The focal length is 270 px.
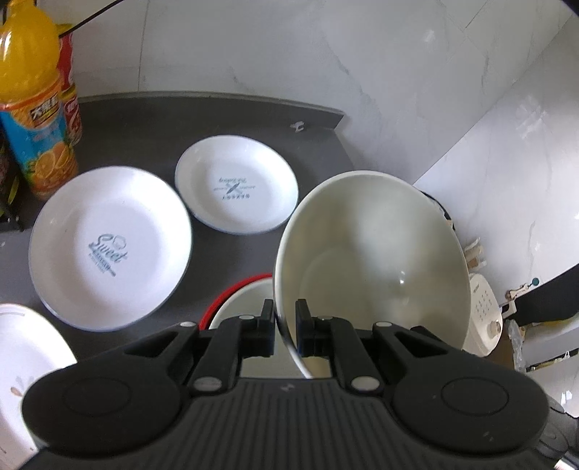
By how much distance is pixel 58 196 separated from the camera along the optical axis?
239 mm

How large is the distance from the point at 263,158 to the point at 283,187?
0.059 meters

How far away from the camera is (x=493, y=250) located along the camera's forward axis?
0.713 metres

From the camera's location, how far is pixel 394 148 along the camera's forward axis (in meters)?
0.729

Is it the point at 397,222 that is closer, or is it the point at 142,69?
the point at 397,222

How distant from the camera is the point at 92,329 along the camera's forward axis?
19.5 cm

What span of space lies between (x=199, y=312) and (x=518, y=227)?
35.40 inches

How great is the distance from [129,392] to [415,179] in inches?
43.08

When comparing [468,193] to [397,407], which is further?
[468,193]

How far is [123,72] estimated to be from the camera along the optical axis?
30.3cm

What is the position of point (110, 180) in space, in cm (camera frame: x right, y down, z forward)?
(-22.3, -7.3, 28.6)

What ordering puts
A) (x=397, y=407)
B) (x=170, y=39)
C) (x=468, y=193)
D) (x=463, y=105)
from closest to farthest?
1. (x=397, y=407)
2. (x=170, y=39)
3. (x=463, y=105)
4. (x=468, y=193)

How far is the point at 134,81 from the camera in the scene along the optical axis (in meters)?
0.327

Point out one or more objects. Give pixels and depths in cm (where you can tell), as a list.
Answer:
- orange juice bottle (33, 109)
- grey counter (152, 127): 38.4 cm
- red bottle (71, 101)

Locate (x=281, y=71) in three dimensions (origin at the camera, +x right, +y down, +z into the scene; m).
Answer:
(-0.009, -0.292, 0.410)

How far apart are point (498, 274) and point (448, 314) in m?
0.794

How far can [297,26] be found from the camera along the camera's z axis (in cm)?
33.2

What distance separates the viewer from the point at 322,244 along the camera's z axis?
0.184m
